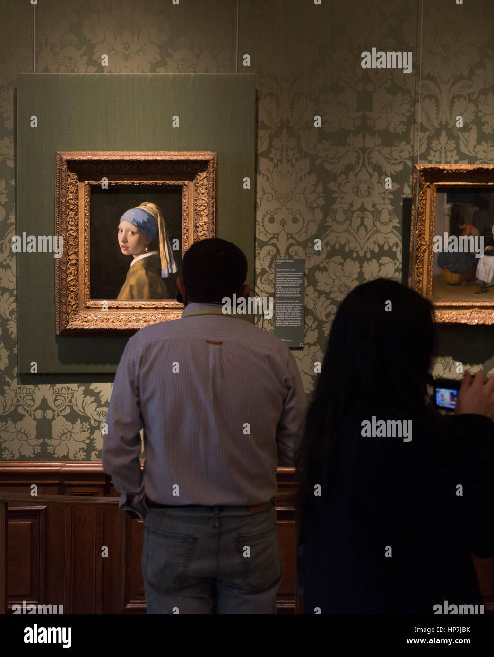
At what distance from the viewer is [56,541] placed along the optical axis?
3002mm

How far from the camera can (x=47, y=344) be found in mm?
3039

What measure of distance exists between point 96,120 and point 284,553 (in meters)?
2.63

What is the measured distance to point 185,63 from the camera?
9.96ft

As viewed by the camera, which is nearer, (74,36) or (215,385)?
(215,385)

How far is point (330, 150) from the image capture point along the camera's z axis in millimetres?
3055

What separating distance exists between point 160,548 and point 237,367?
1.93 ft

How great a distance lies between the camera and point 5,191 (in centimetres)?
304

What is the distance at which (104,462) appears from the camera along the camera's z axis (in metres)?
1.74

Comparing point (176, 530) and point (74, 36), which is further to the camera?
point (74, 36)

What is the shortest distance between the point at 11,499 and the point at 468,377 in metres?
1.85

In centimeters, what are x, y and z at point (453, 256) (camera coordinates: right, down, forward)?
(116, -40, 304)

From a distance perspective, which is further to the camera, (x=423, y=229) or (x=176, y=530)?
(x=423, y=229)

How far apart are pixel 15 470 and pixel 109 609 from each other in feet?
3.05

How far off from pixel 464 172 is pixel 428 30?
32.7 inches

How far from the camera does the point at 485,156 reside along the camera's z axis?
308cm

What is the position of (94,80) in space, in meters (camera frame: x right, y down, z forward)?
(-0.85, -1.38, 2.99)

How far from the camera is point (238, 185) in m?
3.02

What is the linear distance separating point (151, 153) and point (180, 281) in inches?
57.7

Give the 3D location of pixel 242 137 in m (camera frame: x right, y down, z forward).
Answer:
(-0.03, -1.07, 3.01)

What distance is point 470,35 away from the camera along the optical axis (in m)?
3.05
